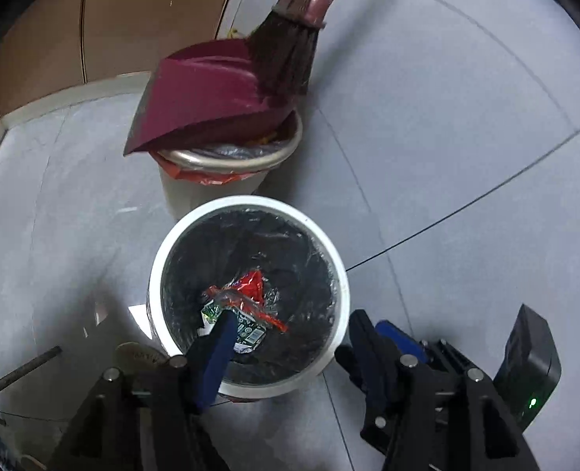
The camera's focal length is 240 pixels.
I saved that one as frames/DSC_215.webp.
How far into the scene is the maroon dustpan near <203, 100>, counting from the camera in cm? 30.0 centimeters
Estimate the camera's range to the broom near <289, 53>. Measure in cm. 21.2 centimeters
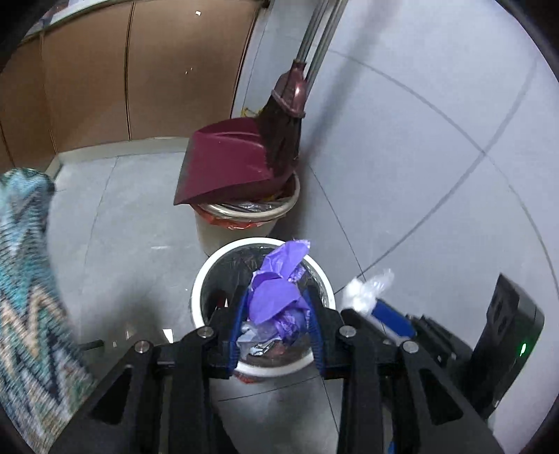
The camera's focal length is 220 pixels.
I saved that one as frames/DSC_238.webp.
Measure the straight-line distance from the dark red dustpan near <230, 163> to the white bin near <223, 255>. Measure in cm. 21.0 centimeters
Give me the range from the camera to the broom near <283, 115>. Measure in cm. 32.9 centimeters
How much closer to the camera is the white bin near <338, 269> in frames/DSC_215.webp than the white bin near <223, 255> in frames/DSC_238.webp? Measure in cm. 5.0 centimeters
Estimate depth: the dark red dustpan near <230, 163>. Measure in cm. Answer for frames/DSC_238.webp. 45.1 centimeters
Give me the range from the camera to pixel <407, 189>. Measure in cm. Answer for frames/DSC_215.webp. 27.7 centimeters
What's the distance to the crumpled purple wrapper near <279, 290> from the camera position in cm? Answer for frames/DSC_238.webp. 10.7 centimeters
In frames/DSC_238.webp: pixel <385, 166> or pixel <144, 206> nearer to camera Pixel <385, 166>
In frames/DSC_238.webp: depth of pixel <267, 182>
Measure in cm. 39.6 centimeters
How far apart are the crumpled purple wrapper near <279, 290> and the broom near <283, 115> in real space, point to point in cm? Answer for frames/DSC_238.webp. 32.2 centimeters
